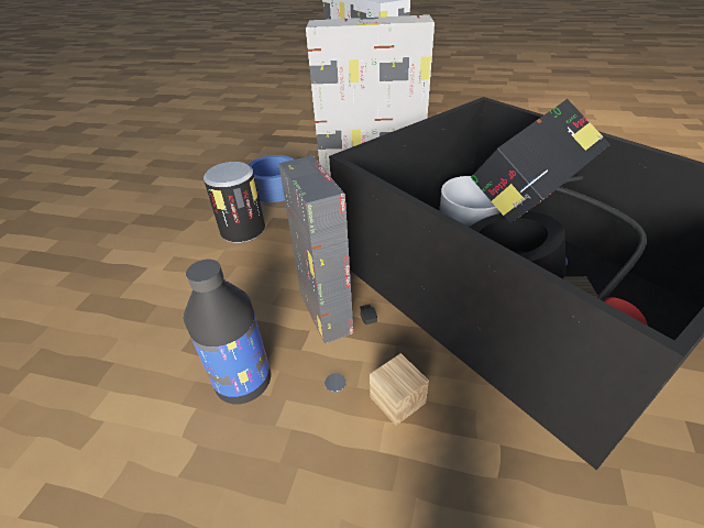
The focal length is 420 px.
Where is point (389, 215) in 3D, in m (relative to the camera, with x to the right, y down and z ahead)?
(0.043, -0.055, 0.470)

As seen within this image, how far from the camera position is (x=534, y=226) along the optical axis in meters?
0.481

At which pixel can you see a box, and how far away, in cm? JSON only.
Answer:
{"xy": [367, 77], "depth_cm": 63.3}

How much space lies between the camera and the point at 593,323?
1.044 ft

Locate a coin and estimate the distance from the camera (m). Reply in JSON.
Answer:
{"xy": [334, 383], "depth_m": 0.464}

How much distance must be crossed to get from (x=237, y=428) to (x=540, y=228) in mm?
396

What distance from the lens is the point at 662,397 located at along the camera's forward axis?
17.17 inches

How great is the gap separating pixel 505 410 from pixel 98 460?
412mm

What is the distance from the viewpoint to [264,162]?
798mm

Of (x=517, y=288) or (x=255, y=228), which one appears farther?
(x=255, y=228)

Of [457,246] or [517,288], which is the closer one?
[517,288]

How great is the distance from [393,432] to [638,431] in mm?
241

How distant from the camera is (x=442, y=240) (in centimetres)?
41.6

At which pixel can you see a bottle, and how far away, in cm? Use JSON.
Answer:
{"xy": [226, 334], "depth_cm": 38.1}

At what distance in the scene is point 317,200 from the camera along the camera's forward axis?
38.2cm

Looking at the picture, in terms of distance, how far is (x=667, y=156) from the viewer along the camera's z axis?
1.589 feet

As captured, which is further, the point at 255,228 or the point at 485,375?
the point at 255,228

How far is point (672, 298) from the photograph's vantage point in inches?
21.16

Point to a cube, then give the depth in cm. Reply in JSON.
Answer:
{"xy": [398, 388], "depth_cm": 41.0}

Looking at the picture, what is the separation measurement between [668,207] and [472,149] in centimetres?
28.7

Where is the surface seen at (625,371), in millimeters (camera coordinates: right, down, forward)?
(206, 81, 314)
